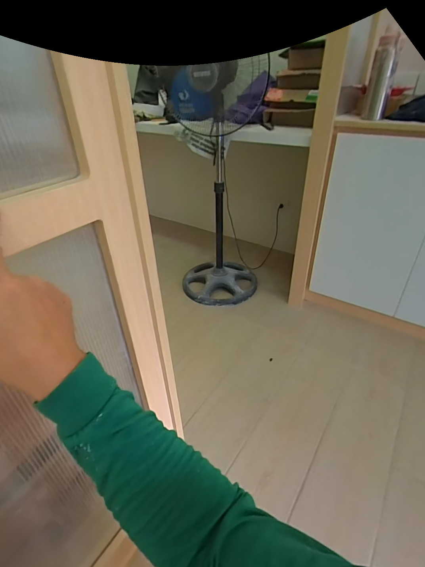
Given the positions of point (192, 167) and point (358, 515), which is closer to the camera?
point (358, 515)

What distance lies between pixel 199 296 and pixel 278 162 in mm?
859

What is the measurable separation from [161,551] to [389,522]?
0.81 meters

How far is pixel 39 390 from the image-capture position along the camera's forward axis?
26.0cm

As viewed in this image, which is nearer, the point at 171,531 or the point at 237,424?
the point at 171,531

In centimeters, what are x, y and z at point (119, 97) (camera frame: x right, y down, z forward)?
(-10.9, -21.9, 36.2)

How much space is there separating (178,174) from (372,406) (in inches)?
47.97

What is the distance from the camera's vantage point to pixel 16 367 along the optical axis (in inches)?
9.92

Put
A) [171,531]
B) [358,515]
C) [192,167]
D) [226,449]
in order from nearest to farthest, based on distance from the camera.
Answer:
1. [171,531]
2. [358,515]
3. [226,449]
4. [192,167]

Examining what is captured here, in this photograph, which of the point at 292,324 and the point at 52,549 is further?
the point at 292,324

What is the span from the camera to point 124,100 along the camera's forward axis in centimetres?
36.7

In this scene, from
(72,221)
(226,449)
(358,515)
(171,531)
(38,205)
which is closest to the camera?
(171,531)

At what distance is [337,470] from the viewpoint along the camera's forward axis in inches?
34.89

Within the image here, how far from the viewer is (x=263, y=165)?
179.3cm

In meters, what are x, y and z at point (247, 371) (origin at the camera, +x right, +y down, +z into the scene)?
(0.141, 0.359, 1.250)

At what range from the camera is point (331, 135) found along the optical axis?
1060 mm

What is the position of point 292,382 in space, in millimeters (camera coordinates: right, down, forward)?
(311, 384, 1192)

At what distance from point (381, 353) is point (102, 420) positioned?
1276mm

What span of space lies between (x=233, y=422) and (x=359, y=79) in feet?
4.47

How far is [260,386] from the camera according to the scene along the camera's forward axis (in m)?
1.20

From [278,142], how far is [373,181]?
42.5 cm

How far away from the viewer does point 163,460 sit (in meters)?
0.29

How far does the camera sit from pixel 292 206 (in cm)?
169.7
